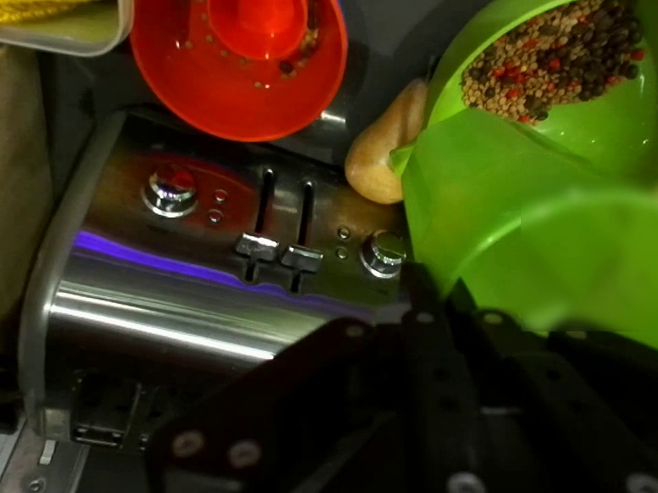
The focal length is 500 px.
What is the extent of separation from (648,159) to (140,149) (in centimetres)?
37.8

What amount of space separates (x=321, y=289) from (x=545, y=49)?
0.240 m

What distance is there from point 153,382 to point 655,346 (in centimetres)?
30.0

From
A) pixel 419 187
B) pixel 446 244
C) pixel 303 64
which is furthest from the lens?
pixel 303 64

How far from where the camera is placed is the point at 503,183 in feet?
0.484

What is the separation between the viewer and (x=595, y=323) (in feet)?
0.609

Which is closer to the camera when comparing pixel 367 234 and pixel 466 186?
pixel 466 186

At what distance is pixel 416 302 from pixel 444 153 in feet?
0.248

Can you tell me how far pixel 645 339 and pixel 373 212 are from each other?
28.2 cm

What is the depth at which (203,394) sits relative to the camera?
14.23 inches

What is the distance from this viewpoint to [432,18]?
0.361 m

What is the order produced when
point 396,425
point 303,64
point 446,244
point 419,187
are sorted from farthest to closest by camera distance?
point 303,64 → point 419,187 → point 446,244 → point 396,425

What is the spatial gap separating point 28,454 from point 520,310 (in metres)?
0.483

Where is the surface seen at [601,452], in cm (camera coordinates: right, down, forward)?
(4.1, 3.1, 7.4)

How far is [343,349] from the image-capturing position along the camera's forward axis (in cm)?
11.3

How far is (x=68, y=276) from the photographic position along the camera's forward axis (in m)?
0.316

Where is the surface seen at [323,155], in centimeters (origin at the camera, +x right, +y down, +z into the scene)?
(-0.5, -8.3, 45.7)

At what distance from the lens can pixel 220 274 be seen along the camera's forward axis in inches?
13.82

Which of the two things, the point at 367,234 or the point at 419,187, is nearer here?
the point at 419,187

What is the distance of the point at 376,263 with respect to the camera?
397 millimetres

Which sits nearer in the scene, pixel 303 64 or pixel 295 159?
pixel 303 64

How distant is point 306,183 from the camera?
428 millimetres

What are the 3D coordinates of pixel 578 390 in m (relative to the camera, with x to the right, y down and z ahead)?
(0.046, 0.027, 0.092)
